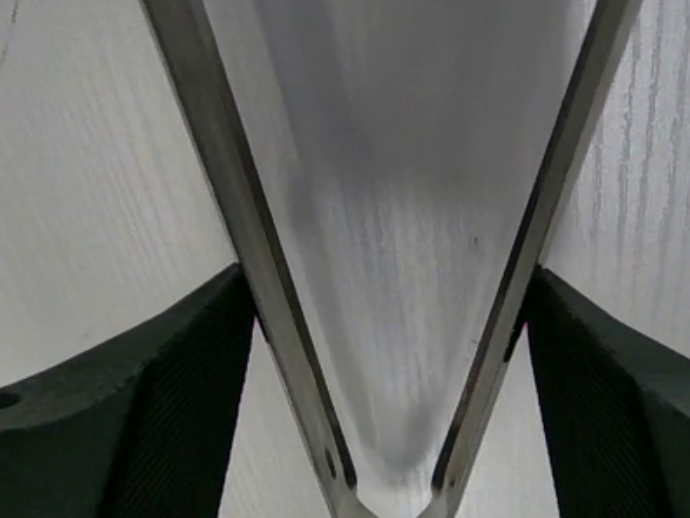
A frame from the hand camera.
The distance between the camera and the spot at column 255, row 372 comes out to 7 inches.
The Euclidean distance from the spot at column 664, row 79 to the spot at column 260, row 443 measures 6 inches.
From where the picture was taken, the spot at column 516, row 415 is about 7 inches away.
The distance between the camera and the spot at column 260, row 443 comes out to 8 inches.
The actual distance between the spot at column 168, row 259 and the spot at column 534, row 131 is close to 4 inches.
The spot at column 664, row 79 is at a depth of 5 inches.
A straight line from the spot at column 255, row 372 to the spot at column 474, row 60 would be 4 inches long.
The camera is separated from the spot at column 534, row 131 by 5 inches.
